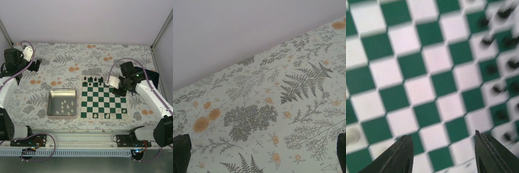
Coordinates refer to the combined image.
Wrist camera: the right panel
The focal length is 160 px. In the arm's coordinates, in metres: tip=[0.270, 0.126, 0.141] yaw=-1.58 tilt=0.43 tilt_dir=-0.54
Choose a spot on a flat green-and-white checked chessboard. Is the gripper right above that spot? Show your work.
Flat green-and-white checked chessboard: at (399, 93)
Where the gripper would land: (427, 104)
Gap right in the image: about -0.041 m
Gap up in the image: about 0.018 m
Image right, in the arm's axes = (cos(yaw), sin(yaw)) = (cos(-1.58), sin(-1.58)) = (-0.009, -1.000)
Image up, in the arm's axes = (-sin(yaw), cos(yaw)) = (1.000, -0.009)
Move = gap right * image right + gap up * image up = -0.041 * (-0.009, -1.000) + 0.018 * (1.000, -0.009) = (0.018, 0.041) m
Target = tip + move = (0.270, 0.126) + (0.018, 0.041) = (0.288, 0.167) m
Length of the move = sqrt(0.018^2 + 0.041^2) = 0.045 m
Lined up (within 0.02 m)? 0.045 >= 0.02, so no
